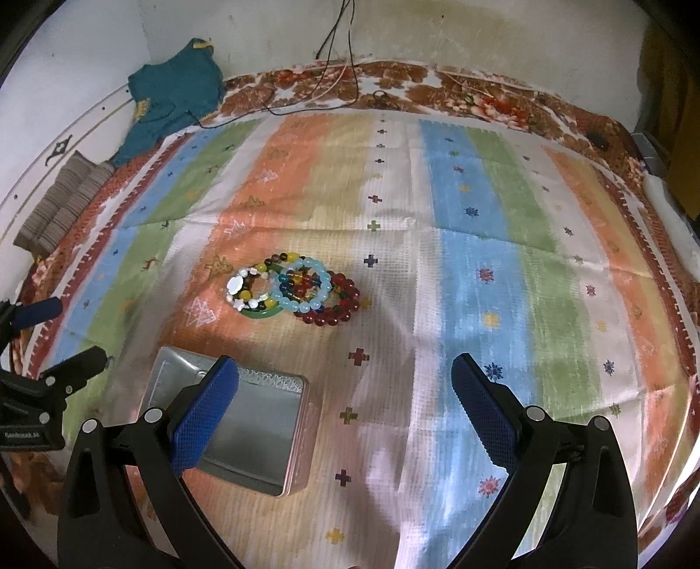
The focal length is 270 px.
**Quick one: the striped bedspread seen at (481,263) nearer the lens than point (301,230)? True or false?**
True

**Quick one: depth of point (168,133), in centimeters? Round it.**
60 cm

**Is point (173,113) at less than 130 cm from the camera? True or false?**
True

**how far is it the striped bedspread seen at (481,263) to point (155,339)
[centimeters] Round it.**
41 cm

